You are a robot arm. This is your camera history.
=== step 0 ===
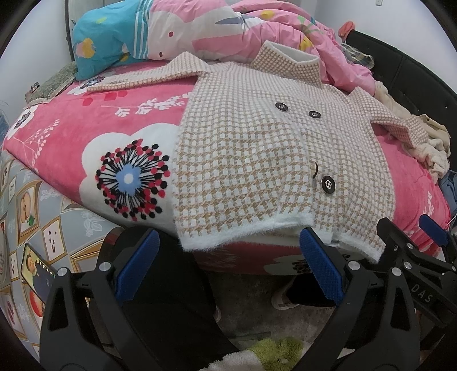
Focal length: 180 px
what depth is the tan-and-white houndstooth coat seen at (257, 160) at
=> ~8.8 in.
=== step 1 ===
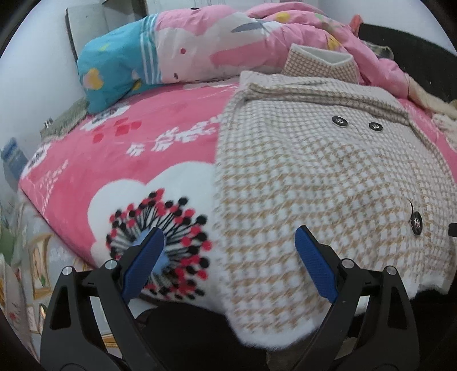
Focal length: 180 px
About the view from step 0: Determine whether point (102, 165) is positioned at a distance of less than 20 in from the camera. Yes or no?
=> Yes.
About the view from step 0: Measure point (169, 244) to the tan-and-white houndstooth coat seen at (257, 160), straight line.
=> ~7.0 in.
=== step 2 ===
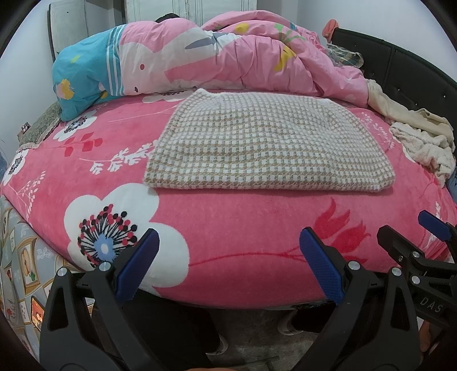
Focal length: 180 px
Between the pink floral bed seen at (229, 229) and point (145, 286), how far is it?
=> ~6.0 in.
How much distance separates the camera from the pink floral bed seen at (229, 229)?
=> ~8.5 in.
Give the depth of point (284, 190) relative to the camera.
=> ~10.0 in.
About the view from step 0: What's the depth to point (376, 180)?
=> ~9.3 in.
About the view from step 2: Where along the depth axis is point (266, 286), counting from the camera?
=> ~7.4 in.
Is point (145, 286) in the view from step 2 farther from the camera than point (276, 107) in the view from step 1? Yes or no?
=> No.
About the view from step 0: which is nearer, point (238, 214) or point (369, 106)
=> Point (238, 214).
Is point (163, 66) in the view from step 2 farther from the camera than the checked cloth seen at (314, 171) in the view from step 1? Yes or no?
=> Yes.
